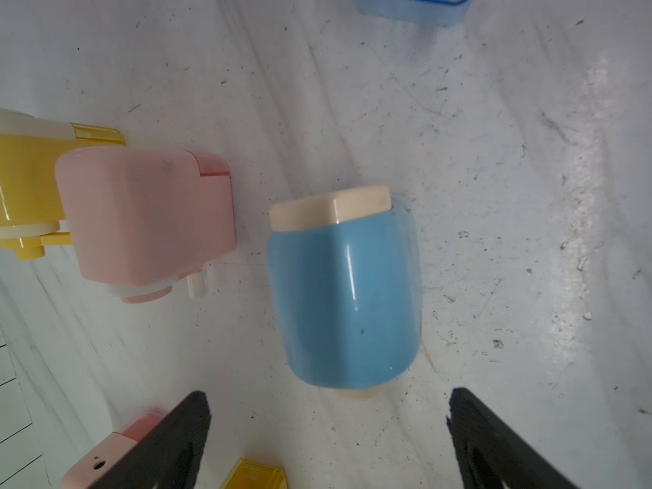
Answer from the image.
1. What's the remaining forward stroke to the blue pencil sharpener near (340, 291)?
0.4 in along the approach axis.
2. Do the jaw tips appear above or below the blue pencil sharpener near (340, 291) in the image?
The jaw tips appear below the blue pencil sharpener near (340, 291) in the image.
